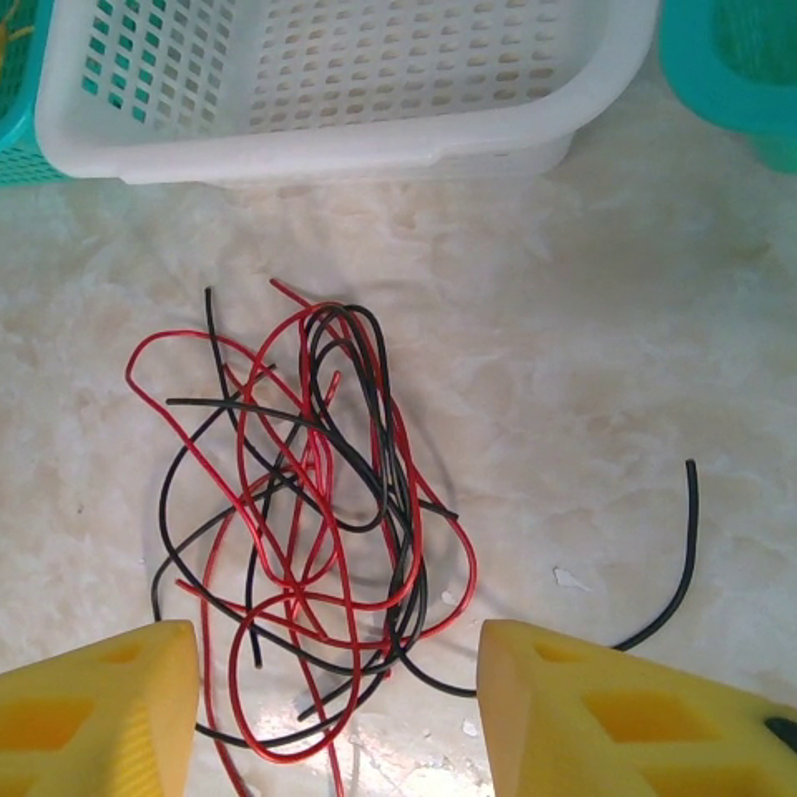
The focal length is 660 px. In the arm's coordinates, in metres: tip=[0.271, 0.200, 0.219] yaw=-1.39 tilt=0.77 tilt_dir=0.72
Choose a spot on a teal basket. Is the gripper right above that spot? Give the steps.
Teal basket: pixel (729, 57)
Going straight down, the gripper lands at: (553, 571)
Gap right in the picture ~ 0.074 m
Gap up in the picture ~ 0.156 m
Picture right, in the arm's axes = (cos(yaw), sin(yaw)) = (cos(-1.39), sin(-1.39)) = (0.180, -0.984)
Picture up, in the arm's axes = (-sin(yaw), cos(yaw)) = (0.984, 0.180)
Move = gap right * picture right + gap up * picture up = 0.074 * (0.180, -0.984) + 0.156 * (0.984, 0.180) = (0.167, -0.045) m
Target = tip + move = (0.271, 0.200) + (0.167, -0.045) = (0.438, 0.155) m
Distance to move = sqrt(0.167**2 + (-0.045)**2) = 0.173 m
Lined up (within 0.02 m)? 0.173 >= 0.02, so no
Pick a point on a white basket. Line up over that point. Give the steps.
White basket: pixel (161, 90)
Going straight down, the gripper lands at: (553, 571)
Gap right in the picture ~ -0.175 m
Gap up in the picture ~ 0.249 m
Picture right, in the arm's axes = (cos(yaw), sin(yaw)) = (cos(-1.39), sin(-1.39)) = (0.180, -0.984)
Picture up, in the arm's axes = (-sin(yaw), cos(yaw)) = (0.984, 0.180)
Move = gap right * picture right + gap up * picture up = -0.175 * (0.180, -0.984) + 0.249 * (0.984, 0.180) = (0.214, 0.217) m
Target = tip + move = (0.271, 0.200) + (0.214, 0.217) = (0.485, 0.417) m
Distance to move = sqrt(0.214**2 + 0.217**2) = 0.305 m
Lined up already (within 0.02 m)? 0.305 >= 0.02, so no
